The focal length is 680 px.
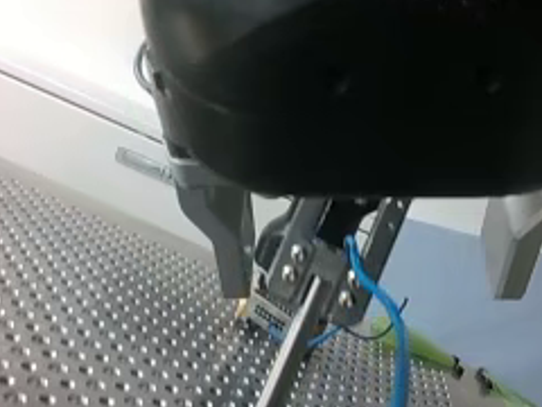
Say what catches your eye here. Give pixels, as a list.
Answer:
- blue cable (396, 371)

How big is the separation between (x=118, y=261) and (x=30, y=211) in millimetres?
90

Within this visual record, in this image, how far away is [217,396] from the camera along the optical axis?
37.4cm

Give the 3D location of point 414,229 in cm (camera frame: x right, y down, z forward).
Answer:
(23.2, 4.2, 109.5)

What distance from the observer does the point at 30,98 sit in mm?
1180

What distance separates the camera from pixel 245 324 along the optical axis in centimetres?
51.1

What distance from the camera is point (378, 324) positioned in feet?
2.16

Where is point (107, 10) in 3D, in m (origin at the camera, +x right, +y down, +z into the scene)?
(-0.313, -0.370, 1.379)

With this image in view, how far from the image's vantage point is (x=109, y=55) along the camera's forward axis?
1.39 m

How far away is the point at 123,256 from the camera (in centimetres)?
55.4

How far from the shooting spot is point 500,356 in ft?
2.42

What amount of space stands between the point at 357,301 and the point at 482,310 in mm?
680

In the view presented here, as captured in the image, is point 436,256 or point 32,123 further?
point 32,123

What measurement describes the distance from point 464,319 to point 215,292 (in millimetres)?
376

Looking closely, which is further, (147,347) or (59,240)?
(59,240)

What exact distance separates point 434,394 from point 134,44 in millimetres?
1039

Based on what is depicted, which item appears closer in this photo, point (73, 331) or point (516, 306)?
point (73, 331)

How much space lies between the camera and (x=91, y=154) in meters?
1.18
